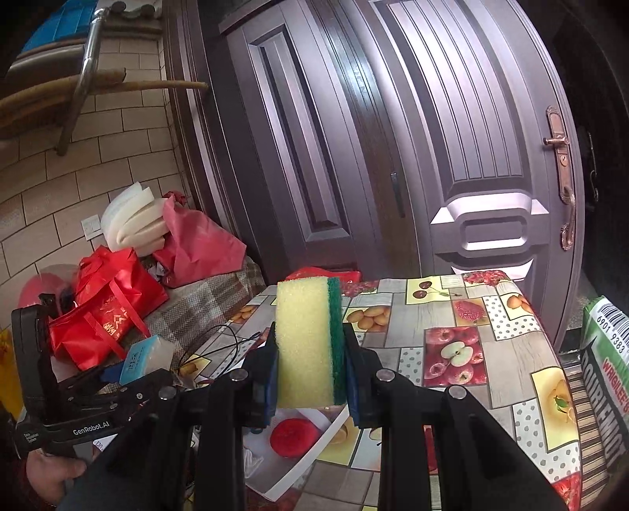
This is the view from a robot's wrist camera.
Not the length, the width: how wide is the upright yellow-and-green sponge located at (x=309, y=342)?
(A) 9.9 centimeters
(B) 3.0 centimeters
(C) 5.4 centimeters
B
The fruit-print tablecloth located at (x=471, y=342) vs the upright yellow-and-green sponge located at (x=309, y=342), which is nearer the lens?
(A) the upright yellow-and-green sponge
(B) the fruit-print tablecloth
A
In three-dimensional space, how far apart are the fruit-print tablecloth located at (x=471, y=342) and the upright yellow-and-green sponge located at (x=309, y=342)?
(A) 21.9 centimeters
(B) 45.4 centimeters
B
